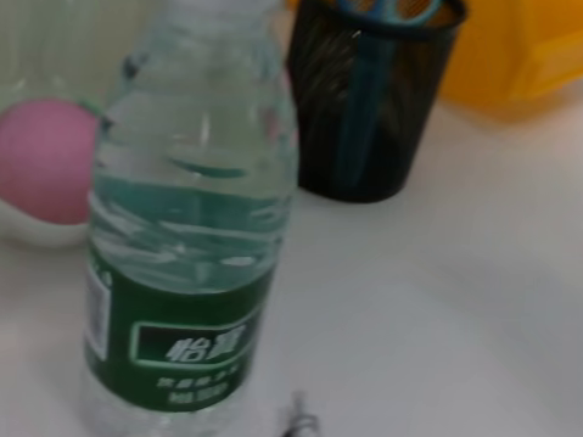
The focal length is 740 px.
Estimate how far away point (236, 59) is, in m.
0.183
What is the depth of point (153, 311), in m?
0.213
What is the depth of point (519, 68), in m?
0.447
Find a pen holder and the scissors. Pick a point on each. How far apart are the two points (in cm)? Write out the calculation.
Pen holder: pixel (360, 134), depth: about 36.6 cm
Scissors: pixel (370, 73), depth: about 34.7 cm
Offset across the image: about 2.8 cm
Depth offset = 36.6 - 34.7 = 1.9 cm
Distance = sqrt(offset across the image^2 + depth offset^2) = sqrt(2.8^2 + 1.9^2) = 3.4 cm
